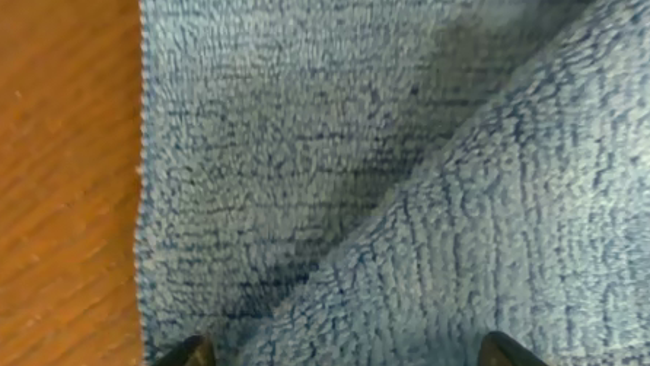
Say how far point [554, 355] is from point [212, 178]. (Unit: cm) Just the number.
8.0
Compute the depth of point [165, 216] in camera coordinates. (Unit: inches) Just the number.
4.0
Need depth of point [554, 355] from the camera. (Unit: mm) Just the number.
91
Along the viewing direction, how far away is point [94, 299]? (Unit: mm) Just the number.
102
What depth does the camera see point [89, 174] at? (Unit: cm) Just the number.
10.4
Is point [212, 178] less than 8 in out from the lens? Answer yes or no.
Yes
